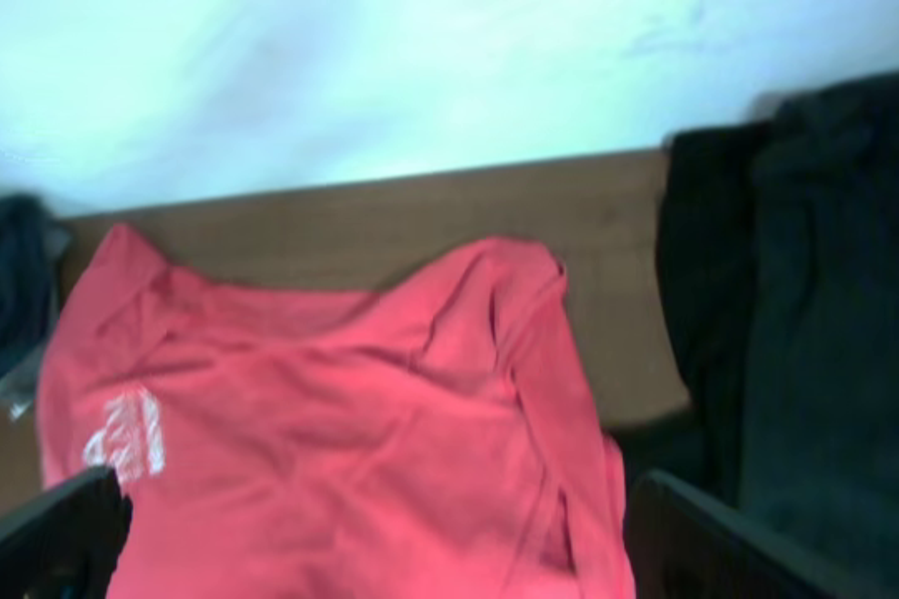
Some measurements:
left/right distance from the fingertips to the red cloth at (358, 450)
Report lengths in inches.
left: 0.7in

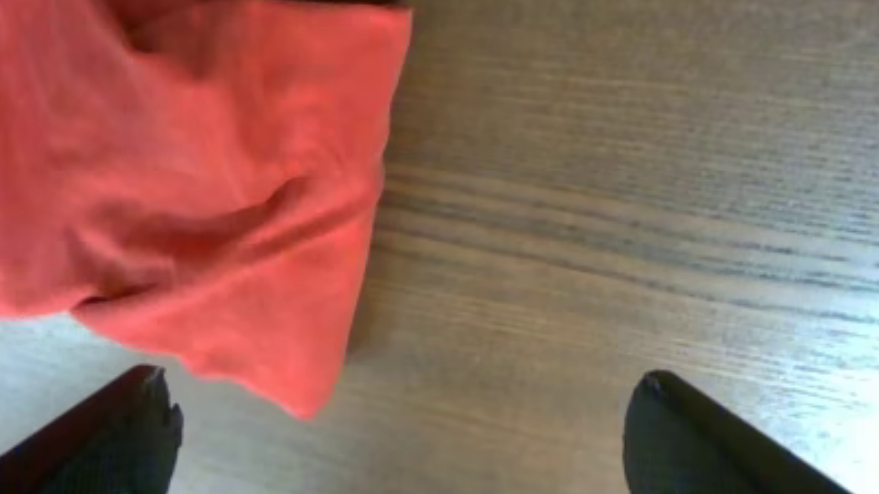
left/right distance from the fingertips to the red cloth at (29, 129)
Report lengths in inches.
left: 4.8in

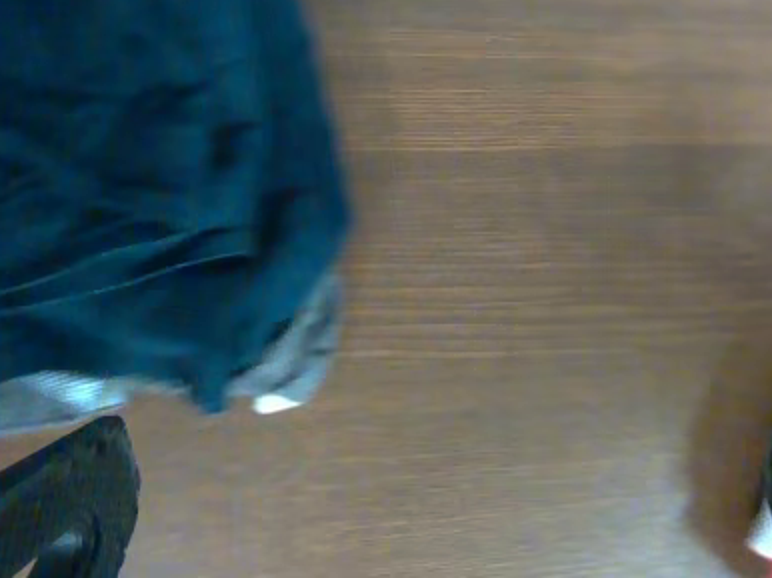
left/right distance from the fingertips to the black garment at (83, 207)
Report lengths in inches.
left: 5.4in

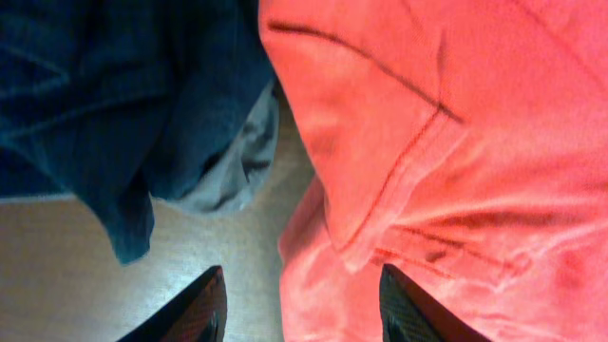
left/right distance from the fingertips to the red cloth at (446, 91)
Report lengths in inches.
right: 2.6in

